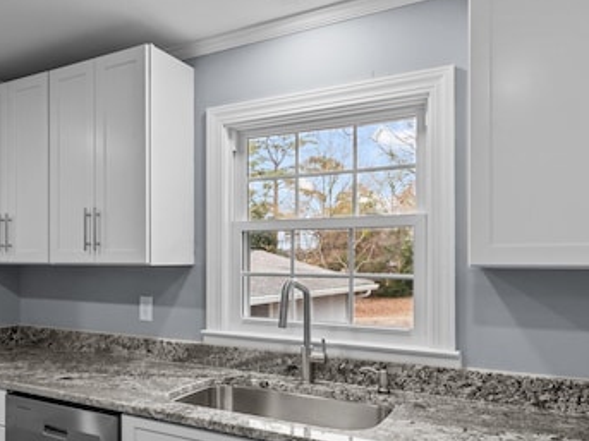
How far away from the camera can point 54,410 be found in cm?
199

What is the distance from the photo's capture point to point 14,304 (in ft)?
10.5

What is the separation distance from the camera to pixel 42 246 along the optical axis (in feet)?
8.84

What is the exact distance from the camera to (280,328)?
231 cm

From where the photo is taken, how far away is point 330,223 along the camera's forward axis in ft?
7.86

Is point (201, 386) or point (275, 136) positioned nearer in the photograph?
point (201, 386)

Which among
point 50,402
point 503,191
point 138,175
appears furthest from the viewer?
point 138,175

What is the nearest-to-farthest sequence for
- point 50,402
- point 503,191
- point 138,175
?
point 503,191, point 50,402, point 138,175

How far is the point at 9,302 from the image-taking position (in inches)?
125

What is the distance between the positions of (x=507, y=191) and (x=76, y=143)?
1900mm

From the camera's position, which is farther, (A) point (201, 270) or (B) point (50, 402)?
(A) point (201, 270)

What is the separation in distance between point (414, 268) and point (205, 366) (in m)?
1.06

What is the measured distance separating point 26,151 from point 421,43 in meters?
1.92

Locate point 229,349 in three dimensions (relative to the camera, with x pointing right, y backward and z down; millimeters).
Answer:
(-299, -2500, 589)

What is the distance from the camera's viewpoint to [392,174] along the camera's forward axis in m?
2.33

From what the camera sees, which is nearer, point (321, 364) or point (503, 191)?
point (503, 191)

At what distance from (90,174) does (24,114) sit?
0.55 m

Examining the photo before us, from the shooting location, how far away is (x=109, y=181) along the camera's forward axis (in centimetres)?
251

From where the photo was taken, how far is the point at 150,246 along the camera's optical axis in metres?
2.39

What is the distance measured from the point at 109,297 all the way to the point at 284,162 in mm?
1205

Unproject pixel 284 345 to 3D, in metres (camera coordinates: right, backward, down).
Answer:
(-0.05, -2.38, 0.54)

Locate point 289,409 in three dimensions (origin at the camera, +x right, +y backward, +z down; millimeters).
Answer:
(-22, -2160, 749)

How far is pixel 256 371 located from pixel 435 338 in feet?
2.58
